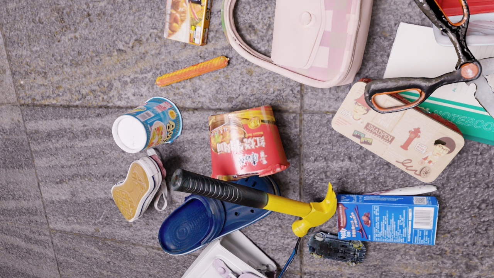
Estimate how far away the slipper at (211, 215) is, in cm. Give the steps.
Edges: (158, 241), (277, 184)
Actual size parallel to the image plane ≈ 24.1 cm
Size in the image = √((277 − 158)² + (241 − 184)²) = 132 px
Focal length ≈ 350 px
Depth = focal length × actual size ÷ size in the image = 350 × 24.1 ÷ 132 = 63.9 cm
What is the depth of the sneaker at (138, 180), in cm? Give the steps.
Edges: (136, 159), (160, 210)
Actual size parallel to the image plane ≈ 11.6 cm
Size in the image = √((160 − 136)² + (210 − 159)²) = 56 px
Depth = focal length × actual size ÷ size in the image = 350 × 11.6 ÷ 56 = 72.5 cm
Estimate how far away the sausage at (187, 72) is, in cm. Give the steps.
Edges: (155, 83), (229, 59)
Actual size parallel to the image plane ≈ 14.3 cm
Size in the image = √((229 − 155)² + (83 − 59)²) = 78 px
Depth = focal length × actual size ÷ size in the image = 350 × 14.3 ÷ 78 = 64.2 cm
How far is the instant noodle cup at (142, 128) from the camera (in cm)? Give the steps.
Edges: (117, 144), (178, 108)
Actual size parallel to the image plane ≈ 13.4 cm
Size in the image = √((178 − 117)² + (144 − 108)²) = 71 px
Depth = focal length × actual size ÷ size in the image = 350 × 13.4 ÷ 71 = 66.1 cm
